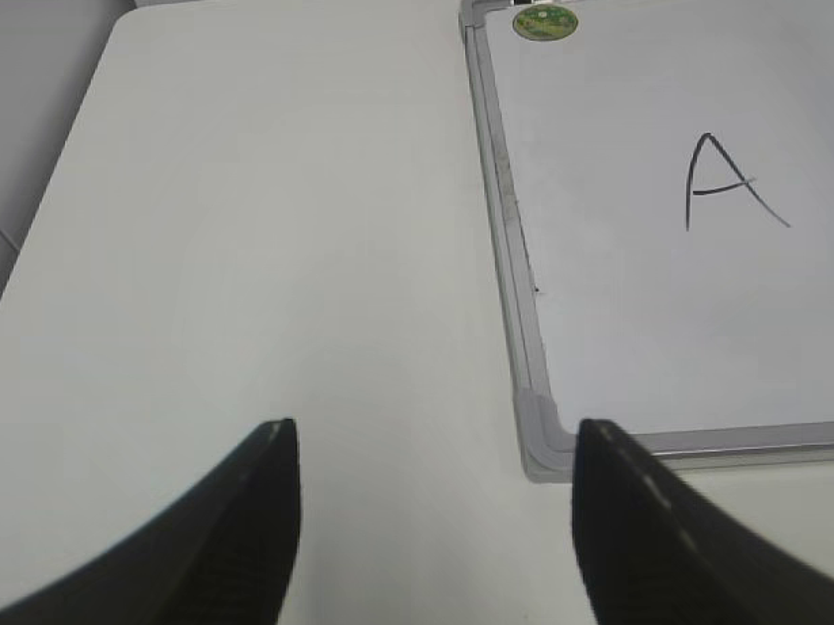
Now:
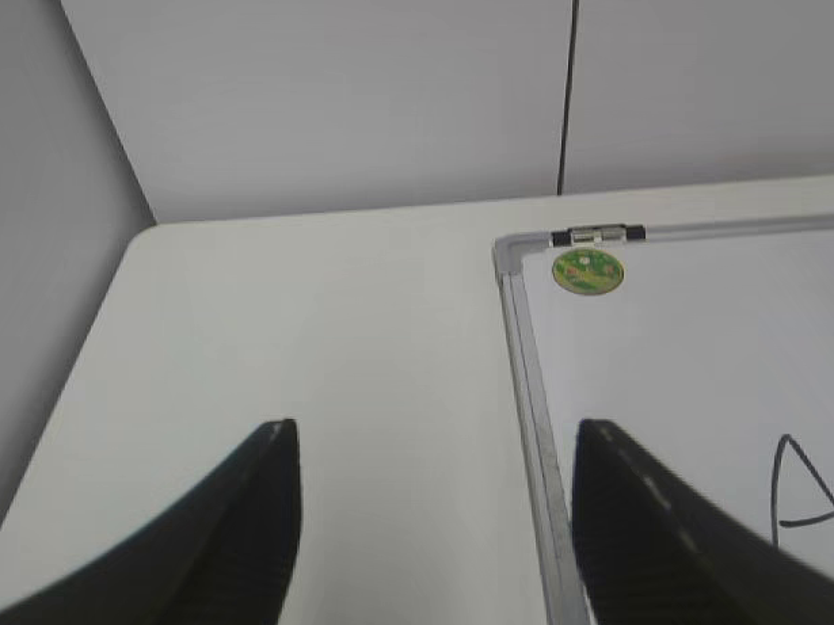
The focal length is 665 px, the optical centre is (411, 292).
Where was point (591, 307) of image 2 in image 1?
[547, 50]
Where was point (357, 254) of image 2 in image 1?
[331, 19]
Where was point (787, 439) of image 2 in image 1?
[707, 136]
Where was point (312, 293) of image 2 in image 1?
[289, 51]
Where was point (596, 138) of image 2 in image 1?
out of view
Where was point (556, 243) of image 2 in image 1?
[517, 1]
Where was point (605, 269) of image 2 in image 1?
[561, 20]
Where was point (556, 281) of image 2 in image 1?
[516, 31]
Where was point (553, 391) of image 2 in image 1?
[509, 113]
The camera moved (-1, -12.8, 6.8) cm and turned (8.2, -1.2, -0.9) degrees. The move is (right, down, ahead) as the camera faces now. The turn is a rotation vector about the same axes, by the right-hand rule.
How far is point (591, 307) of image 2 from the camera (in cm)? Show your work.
Same point in image 1: (547, 50)
Lens distortion: small
Without the rotation = (547, 50) rotated by (-8.2, 1.2, 0.9) degrees = (559, 154)
Shift in y = 154 - 307 = -153 px
Pixels from centre = 154 - 292 = -138 px
Depth = (focal length * move down - pixels from centre * move ahead) / shift = (665 * (-12.8) - (-138) * 6.8) / (-153) = (-8512 - (-938.4)) / (-153) = -7573.6 / (-153) = 49.5 cm
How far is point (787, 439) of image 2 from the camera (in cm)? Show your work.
Same point in image 1: (707, 136)
Lens distortion: small
Without the rotation = (707, 136) rotated by (-8.2, 1.2, 0.9) degrees = (719, 237)
Shift in y = 237 - 439 = -202 px
Pixels from centre = 237 - 292 = -55 px
Depth = (focal length * move down - pixels from centre * move ahead) / shift = (665 * (-12.8) - (-55) * 6.8) / (-202) = (-8512 - (-374)) / (-202) = -8138 / (-202) = 40.3 cm
